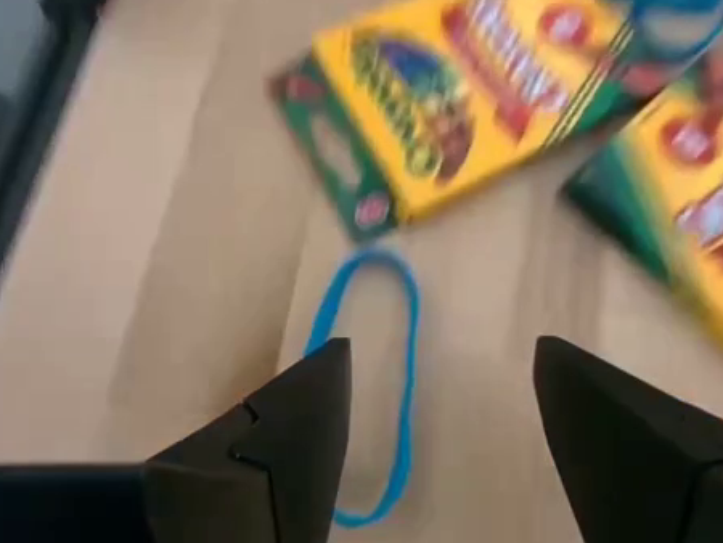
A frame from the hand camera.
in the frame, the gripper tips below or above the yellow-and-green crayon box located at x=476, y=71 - below
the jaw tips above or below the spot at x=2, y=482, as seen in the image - above
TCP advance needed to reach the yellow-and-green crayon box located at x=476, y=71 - 8.5 centimetres
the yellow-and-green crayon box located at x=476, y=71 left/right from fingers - 1.7 centimetres right
